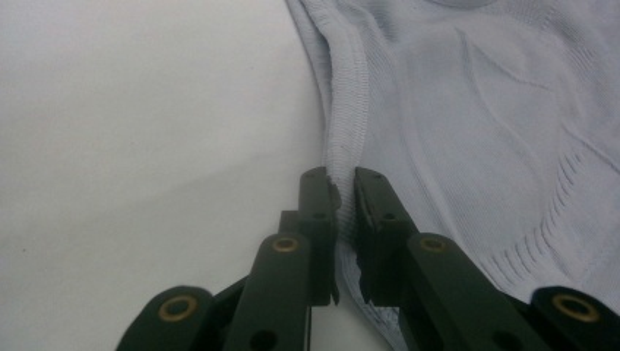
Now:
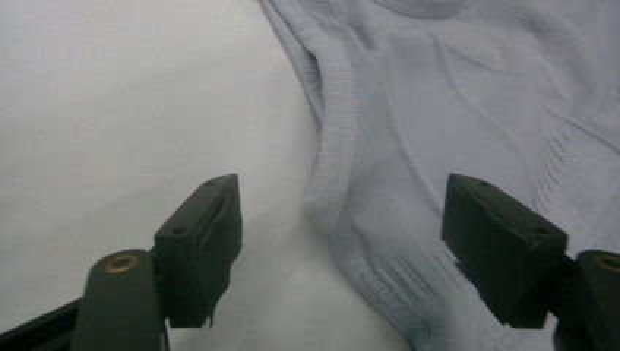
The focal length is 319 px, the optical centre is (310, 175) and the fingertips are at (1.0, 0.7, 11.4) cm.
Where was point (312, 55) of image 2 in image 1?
[324, 40]
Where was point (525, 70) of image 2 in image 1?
[549, 84]
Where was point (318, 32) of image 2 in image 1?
[334, 13]
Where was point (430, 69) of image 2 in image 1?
[453, 71]
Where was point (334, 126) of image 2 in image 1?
[343, 122]
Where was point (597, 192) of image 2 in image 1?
[601, 219]
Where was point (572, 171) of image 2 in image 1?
[580, 195]
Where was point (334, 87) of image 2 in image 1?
[345, 79]
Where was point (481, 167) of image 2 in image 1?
[498, 184]
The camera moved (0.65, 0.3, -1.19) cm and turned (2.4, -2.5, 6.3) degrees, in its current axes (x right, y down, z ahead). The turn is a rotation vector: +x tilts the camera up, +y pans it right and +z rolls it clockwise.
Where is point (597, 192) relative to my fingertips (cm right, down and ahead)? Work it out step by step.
In image 1: (601, 219)
Lens distortion: small
With the camera's turn undone = (601, 219) rotated by (-2.4, 2.5, -6.3) degrees = (633, 200)
Disparity in x = 633 − 597 = 36 px
Pixels from centre = 633 − 310 = 323 px
Depth = (focal length × move right − pixels from centre × move ahead) ÷ disparity = (319 × 0.65 − 323 × (-1.19)) ÷ 36 = (207.35 − (-384.37)) ÷ 36 = 591.72 ÷ 36 = 16.4 cm
Right of the camera ≈ 15.0 cm
Down from the camera ≈ 0.9 cm
From the fingertips = (right, down, depth) − fingertips = (15.0, 0.9, 16.4) − (1.0, 0.7, 11.4) = (14.0, 0.2, 5.0) cm
Between the fingers? no
